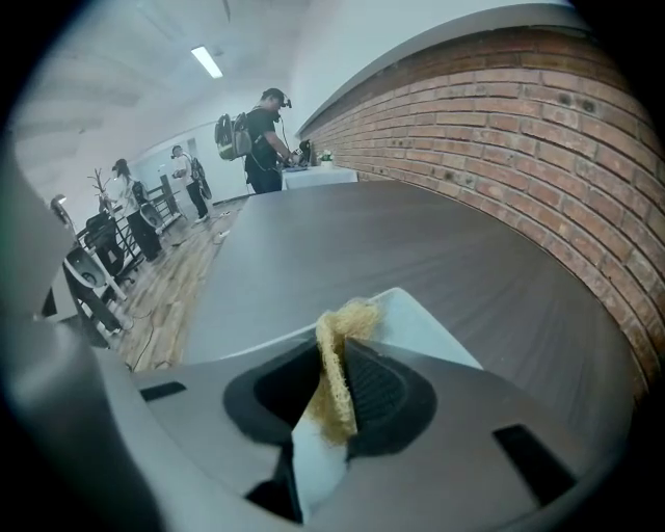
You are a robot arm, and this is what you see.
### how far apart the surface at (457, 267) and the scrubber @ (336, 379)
Roughly 24.1 centimetres.

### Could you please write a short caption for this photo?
A gripper holds a piece of yellowish fibrous material above a dark table while people stand in the room beyond.

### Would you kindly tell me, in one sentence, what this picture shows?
This fisheye view shows a gripper with dark pads around a tan, fuzzy item over a dark tabletop, with a brick wall on the right and several people standing in the background.

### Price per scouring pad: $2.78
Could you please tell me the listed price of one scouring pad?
$2.78 per pad

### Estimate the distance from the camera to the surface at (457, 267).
Roughly 21.0 centimetres.

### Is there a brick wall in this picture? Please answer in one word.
Yes

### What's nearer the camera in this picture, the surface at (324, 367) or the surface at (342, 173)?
The surface at (324, 367).

